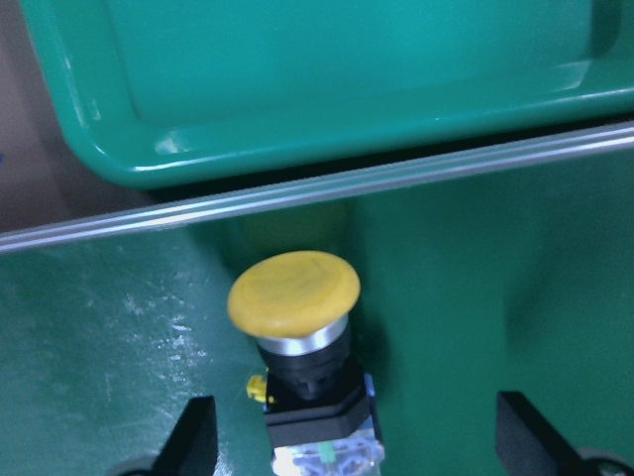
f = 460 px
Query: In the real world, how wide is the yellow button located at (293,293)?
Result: Looks like 4.0 cm.
